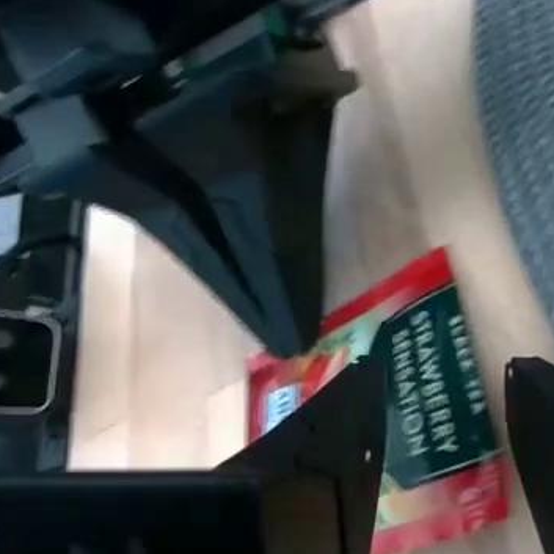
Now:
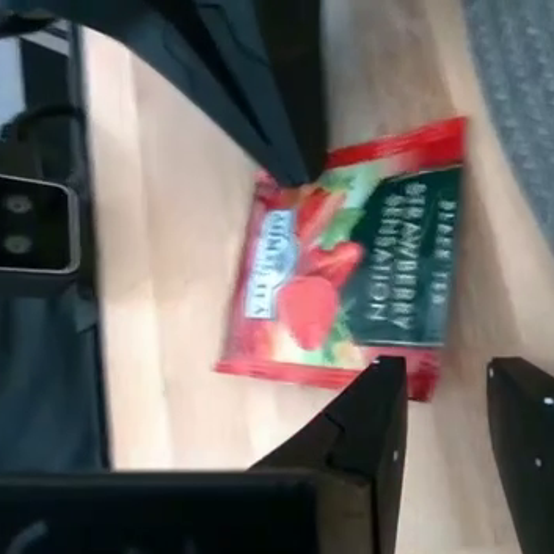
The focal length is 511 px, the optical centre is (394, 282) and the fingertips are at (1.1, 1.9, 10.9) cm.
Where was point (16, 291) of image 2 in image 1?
out of view
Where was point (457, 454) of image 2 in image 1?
out of view
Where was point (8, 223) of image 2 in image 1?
out of view
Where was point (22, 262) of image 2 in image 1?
out of view
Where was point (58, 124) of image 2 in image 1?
[54, 254]
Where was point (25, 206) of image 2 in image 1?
[5, 341]
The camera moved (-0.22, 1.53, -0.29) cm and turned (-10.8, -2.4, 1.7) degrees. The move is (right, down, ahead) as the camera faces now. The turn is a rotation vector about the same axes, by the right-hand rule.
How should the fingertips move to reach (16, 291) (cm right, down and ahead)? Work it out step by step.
Same point in image 1: out of view, so can't triangulate
Estimated depth ≈ 21.1 cm
Right of the camera ≈ -15.8 cm
Down from the camera ≈ 0.4 cm
Offset = (right, down, depth) − fingertips = (-15.8, 0.4, 21.1) − (1.1, 1.9, 10.9) = (-16.9, -1.5, 10.2) cm
Would the fingertips close on that exact spot? no
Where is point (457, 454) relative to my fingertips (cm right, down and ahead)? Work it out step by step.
Same point in image 1: out of view, so can't triangulate
Estimated depth ≈ 11.6 cm
Right of the camera = (x − centre x) × depth ÷ focal length = (457 − 394) × 11.6 ÷ 511 = 1.4 cm
Down from the camera = (y − centre y) × depth ÷ focal length = (454 − 282) × 11.6 ÷ 511 = 3.9 cm
Offset = (right, down, depth) − fingertips = (1.4, 3.9, 11.6) − (1.1, 1.9, 10.9) = (0.3, 2.0, 0.7) cm
Would the fingertips close on that exact spot? no
